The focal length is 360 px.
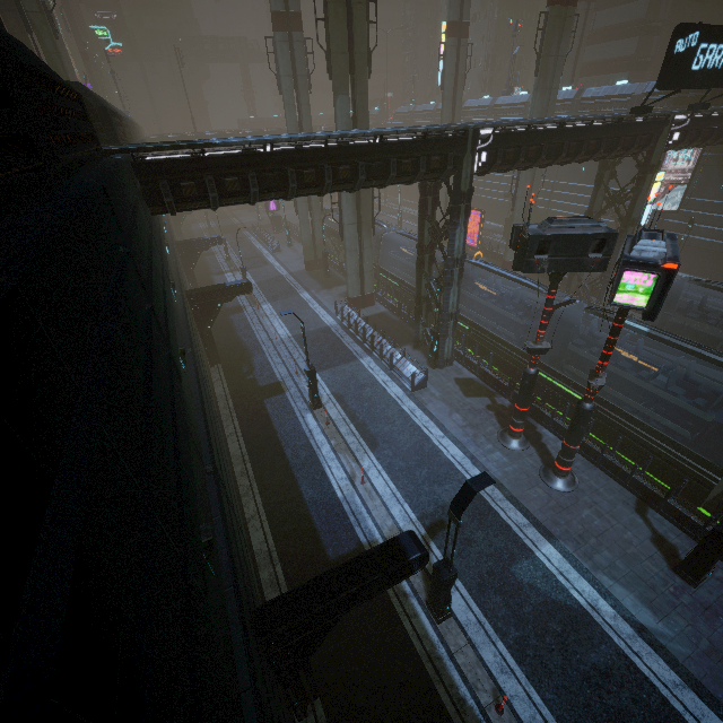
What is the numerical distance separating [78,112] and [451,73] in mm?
35436

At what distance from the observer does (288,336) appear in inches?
1008

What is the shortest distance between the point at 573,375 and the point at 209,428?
1636 cm

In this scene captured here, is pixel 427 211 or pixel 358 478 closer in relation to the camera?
pixel 358 478

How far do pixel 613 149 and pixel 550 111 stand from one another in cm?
1179

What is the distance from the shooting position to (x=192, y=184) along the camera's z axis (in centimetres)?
1134

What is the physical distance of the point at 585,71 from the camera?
45750 millimetres

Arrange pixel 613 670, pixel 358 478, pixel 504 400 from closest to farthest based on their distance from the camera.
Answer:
pixel 613 670, pixel 358 478, pixel 504 400

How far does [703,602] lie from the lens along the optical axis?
35.5 ft

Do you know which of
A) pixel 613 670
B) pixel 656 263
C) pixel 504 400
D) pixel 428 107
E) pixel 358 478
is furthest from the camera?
pixel 428 107

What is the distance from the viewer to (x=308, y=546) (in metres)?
12.8

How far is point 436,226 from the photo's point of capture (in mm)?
17984

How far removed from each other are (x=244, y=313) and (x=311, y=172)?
1823 cm

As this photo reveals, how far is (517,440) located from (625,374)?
4.97m

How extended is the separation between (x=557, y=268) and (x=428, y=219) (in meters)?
8.38

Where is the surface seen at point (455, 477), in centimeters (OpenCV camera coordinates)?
(390, 479, 1496)

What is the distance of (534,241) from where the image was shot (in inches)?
442

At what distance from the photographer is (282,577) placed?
12.0m

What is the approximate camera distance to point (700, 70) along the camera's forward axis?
15.2 meters

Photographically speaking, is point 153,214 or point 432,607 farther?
point 153,214

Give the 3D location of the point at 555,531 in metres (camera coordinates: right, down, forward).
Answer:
(6.88, 6.04, 12.84)

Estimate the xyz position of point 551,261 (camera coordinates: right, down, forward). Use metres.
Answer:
(6.09, -3.20, 11.56)

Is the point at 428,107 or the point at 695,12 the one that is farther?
the point at 428,107
